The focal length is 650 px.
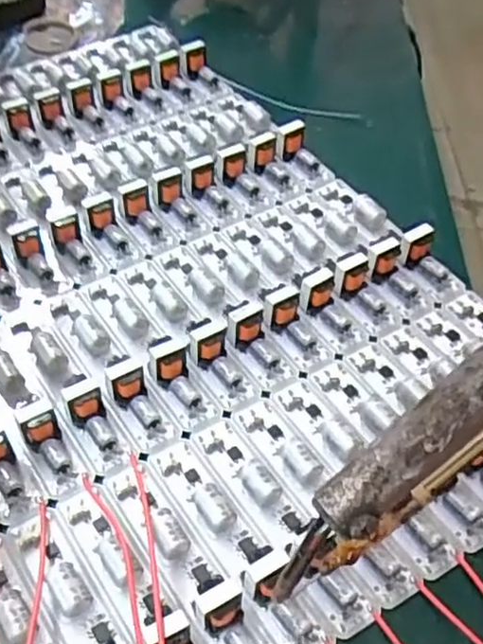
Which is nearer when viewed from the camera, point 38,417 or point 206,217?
point 38,417

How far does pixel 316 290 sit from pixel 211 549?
0.321ft

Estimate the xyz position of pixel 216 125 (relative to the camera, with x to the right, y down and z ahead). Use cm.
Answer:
(-1.2, -8.4, 31.4)

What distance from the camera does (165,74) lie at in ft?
1.109

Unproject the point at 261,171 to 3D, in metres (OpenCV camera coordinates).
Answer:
(0.008, -0.059, 0.289)

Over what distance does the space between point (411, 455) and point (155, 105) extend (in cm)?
24.0

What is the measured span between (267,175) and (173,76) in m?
0.085

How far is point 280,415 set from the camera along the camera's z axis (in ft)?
0.675

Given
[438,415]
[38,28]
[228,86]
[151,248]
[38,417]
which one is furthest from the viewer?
[38,28]

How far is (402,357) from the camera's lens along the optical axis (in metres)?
0.225

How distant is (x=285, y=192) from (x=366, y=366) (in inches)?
3.66

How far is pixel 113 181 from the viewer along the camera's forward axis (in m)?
0.279

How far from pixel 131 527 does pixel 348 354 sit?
0.095 m

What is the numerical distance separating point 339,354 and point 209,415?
0.166 feet

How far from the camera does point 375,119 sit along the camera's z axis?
0.333 meters

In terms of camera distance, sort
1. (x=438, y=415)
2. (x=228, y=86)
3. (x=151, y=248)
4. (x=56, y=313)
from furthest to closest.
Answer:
(x=228, y=86), (x=151, y=248), (x=56, y=313), (x=438, y=415)

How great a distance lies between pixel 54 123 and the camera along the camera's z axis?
0.311 meters

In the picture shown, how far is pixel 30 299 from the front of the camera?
236 millimetres

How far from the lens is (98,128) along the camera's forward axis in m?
0.313

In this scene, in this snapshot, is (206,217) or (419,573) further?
(206,217)

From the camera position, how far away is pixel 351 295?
0.790ft

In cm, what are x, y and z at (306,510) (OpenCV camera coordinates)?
(1.9, 5.5, 18.3)

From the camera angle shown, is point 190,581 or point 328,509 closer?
point 328,509
